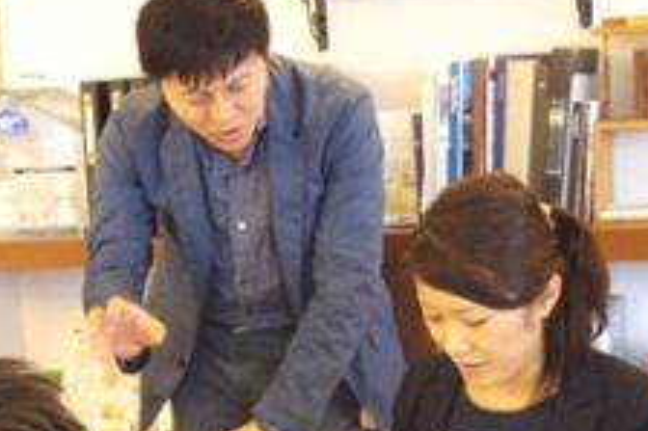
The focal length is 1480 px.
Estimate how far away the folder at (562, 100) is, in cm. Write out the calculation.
Edge pixels: (574, 47), (565, 207)
Physical size ≈ 30.4 cm
Apparent size = √((574 − 565)² + (207 − 47)²) = 160 px
Depth = focal length × physical size / apparent size = 1480 × 30.4 / 160 = 281.2 cm
